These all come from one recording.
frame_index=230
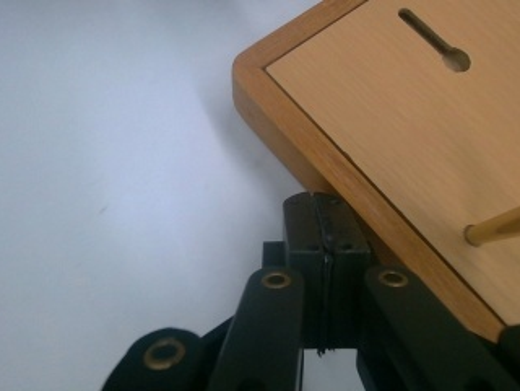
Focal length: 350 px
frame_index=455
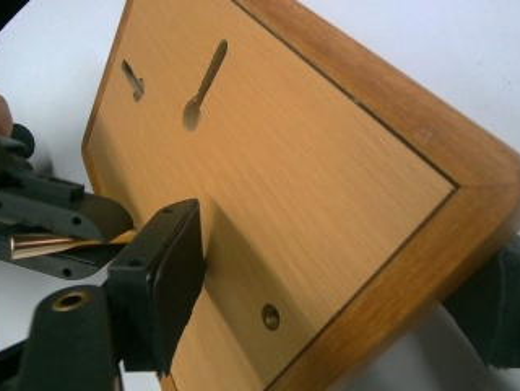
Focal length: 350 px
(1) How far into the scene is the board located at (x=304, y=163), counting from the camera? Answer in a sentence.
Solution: The board located at (x=304, y=163) sits 4 in from the camera.
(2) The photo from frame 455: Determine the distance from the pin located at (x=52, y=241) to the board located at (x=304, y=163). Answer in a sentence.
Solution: The direct distance between the pin located at (x=52, y=241) and the board located at (x=304, y=163) works out to 4 in.
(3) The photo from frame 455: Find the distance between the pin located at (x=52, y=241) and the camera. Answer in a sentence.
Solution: The pin located at (x=52, y=241) lies at roughly 5 in from the camera.
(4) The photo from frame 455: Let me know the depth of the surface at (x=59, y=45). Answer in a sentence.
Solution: Measured from the camera, the surface at (x=59, y=45) is 12 in away.
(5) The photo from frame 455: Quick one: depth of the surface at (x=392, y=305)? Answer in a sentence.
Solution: The depth at the surface at (x=392, y=305) is 3 in.
